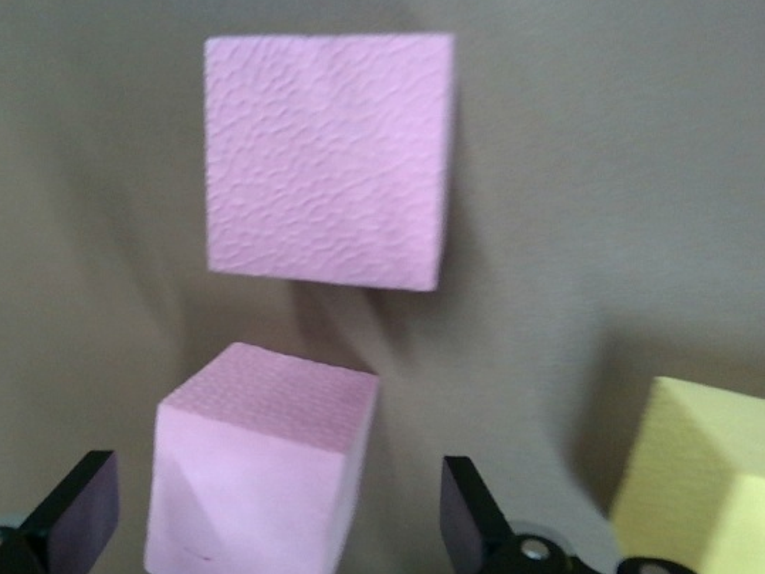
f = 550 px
In the end effector's own frame, reaching the pink block @ [328, 127] takes a move of 1 cm right, 10 cm up and 2 cm back.
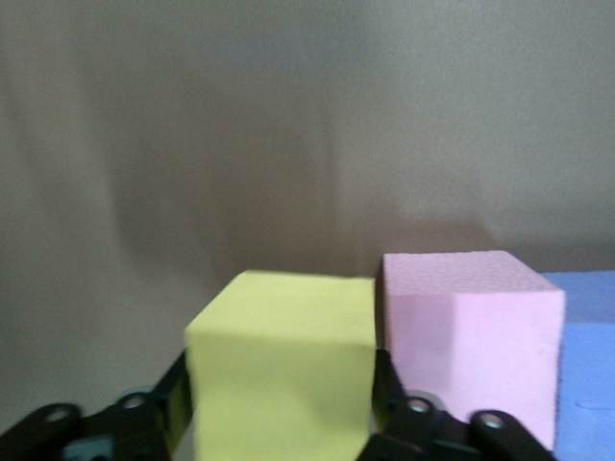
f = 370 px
In the end effector's own frame, reaching the pink block @ [475, 321] takes a move of 7 cm right, 3 cm up and 3 cm back.
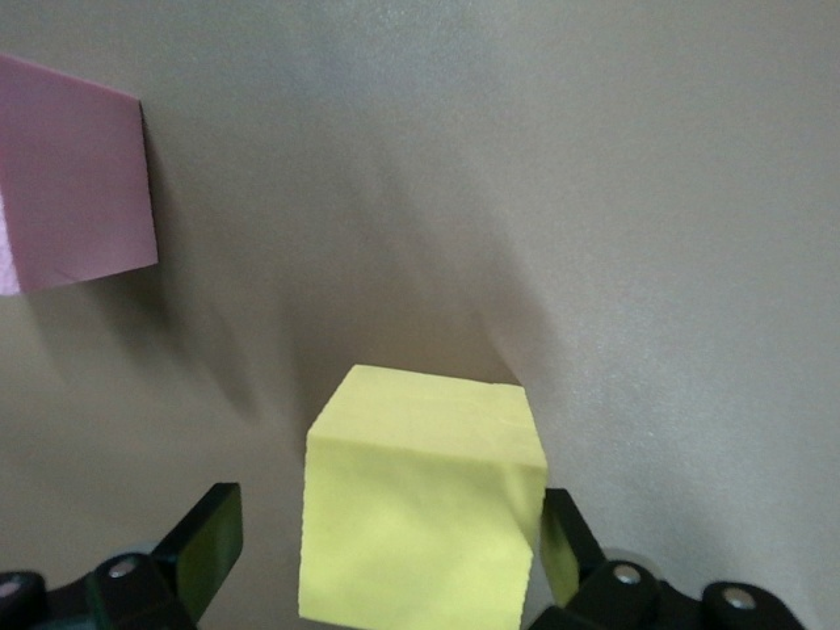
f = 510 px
In the end effector's own frame, reaching the yellow block @ [427, 473] takes a move of 1 cm right, 3 cm up and 3 cm back.
